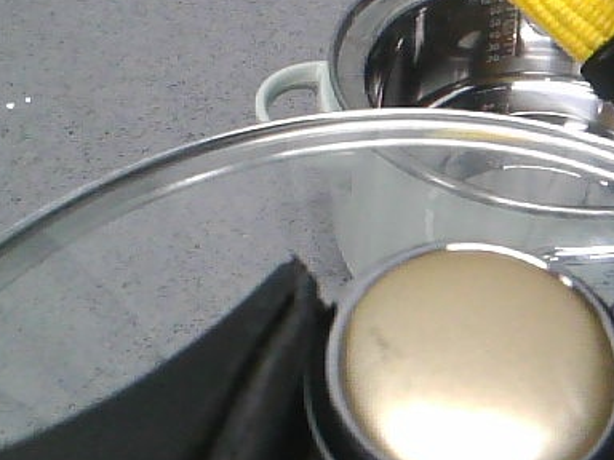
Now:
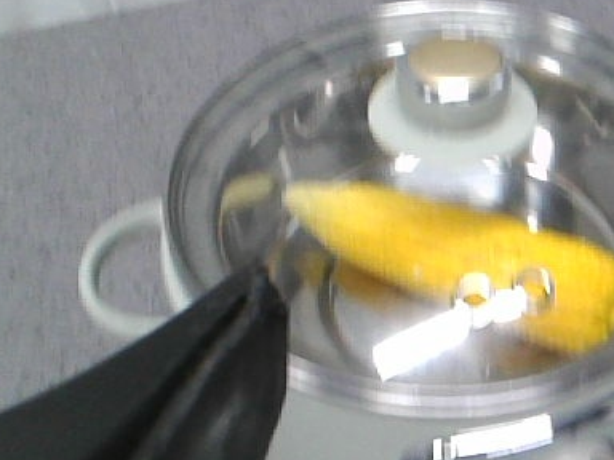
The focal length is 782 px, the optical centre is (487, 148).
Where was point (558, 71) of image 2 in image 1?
out of view
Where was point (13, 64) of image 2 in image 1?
out of view
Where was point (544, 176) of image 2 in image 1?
out of view
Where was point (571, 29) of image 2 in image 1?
out of view
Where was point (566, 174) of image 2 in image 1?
out of view
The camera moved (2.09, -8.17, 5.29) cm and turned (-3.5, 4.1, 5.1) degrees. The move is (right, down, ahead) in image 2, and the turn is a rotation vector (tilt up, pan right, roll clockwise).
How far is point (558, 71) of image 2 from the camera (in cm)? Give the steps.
Same point in image 1: out of view, so can't triangulate
Depth ≈ 40.8 cm
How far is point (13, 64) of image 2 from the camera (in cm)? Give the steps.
Same point in image 1: out of view, so can't triangulate
Depth ≈ 59.3 cm
